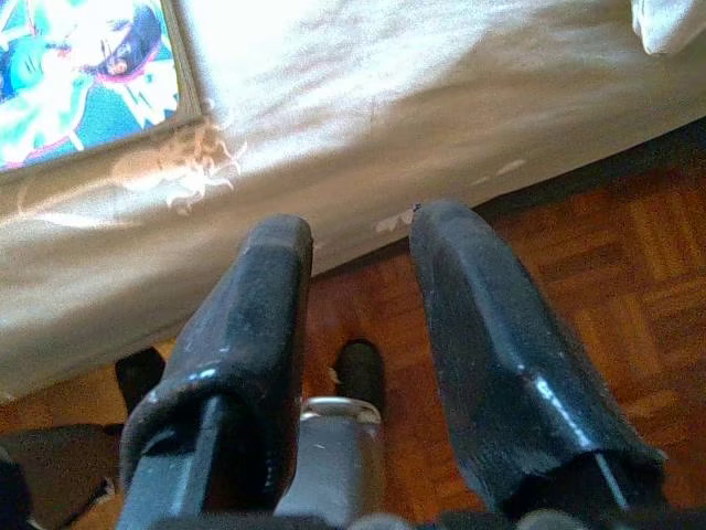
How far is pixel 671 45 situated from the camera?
0.22 metres

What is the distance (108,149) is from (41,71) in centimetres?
5.4

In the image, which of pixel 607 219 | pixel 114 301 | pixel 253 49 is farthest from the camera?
pixel 607 219

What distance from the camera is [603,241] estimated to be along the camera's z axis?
666 mm

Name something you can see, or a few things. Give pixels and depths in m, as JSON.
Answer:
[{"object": "book", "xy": [88, 77], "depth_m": 0.230}]

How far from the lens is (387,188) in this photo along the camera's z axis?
0.26 m

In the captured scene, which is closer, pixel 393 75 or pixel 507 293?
pixel 507 293

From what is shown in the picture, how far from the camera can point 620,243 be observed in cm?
66.6

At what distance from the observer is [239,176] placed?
23.9 centimetres

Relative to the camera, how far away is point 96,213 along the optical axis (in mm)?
242

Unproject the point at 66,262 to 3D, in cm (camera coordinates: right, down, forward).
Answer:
(-16.4, 0.1, 25.5)

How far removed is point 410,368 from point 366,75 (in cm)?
53.1

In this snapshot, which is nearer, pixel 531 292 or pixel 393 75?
pixel 531 292

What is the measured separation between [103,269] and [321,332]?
454 mm

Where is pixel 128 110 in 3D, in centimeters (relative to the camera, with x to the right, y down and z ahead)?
(-11.6, -7.9, 23.0)

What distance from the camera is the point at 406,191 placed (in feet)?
0.86

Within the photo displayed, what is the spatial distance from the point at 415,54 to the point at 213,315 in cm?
20.5

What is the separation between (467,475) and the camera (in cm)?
7.0
